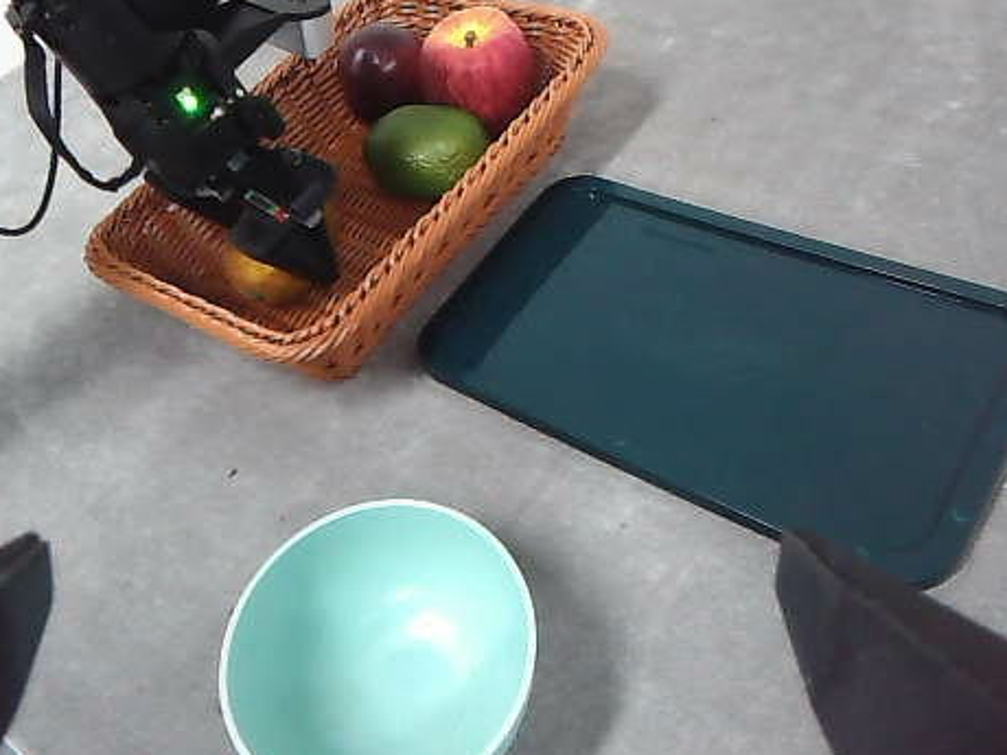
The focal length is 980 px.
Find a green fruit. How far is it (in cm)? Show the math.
Pixel: (425, 149)
Edges: (382, 183), (462, 110)
Size in the image = √((462 - 382)² + (183 - 110)²) = 108 px
Physical size ≈ 6.2 cm
Distance = focal length · physical size / size in the image = 980 · 6.2 / 108 = 56.3 cm
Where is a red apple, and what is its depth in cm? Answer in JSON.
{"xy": [476, 62], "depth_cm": 56.1}
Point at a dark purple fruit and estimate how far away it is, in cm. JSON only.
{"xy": [382, 71], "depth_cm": 59.9}
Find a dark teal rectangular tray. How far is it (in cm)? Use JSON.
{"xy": [747, 368], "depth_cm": 46.6}
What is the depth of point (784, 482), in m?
0.423
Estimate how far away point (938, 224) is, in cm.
50.1
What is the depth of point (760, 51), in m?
0.625
